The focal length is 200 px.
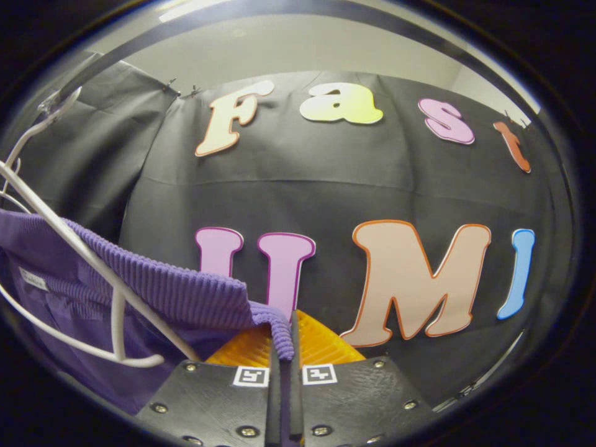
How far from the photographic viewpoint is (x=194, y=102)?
2.080ft

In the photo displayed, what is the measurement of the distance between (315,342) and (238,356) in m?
0.04

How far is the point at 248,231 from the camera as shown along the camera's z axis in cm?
43.2

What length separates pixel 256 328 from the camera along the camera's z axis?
10.4 centimetres

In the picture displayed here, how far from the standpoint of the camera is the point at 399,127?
423 millimetres

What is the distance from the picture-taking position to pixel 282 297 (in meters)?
0.39

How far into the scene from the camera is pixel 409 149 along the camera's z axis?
404 mm

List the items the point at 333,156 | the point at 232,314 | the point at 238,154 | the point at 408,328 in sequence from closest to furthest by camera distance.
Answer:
the point at 232,314
the point at 408,328
the point at 333,156
the point at 238,154

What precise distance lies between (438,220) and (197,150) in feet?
2.29

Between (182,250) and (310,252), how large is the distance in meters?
0.34

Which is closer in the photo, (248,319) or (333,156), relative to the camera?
(248,319)

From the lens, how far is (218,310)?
95 millimetres

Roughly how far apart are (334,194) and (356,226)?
0.09 metres

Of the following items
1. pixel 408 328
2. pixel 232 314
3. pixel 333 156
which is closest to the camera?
pixel 232 314

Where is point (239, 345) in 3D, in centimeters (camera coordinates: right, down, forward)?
(-3.0, 7.4, 8.4)

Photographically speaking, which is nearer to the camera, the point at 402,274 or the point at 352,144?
the point at 402,274

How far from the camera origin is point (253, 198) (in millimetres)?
447

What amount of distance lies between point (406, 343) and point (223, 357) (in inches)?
17.38

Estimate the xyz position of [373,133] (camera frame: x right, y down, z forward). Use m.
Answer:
(0.196, -0.261, 0.430)

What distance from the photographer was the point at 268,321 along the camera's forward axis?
10.6 centimetres

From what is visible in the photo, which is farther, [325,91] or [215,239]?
[325,91]

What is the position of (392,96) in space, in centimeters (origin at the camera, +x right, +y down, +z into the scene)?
(32.1, -47.1, 46.2)

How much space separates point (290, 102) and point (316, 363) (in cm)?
67.1
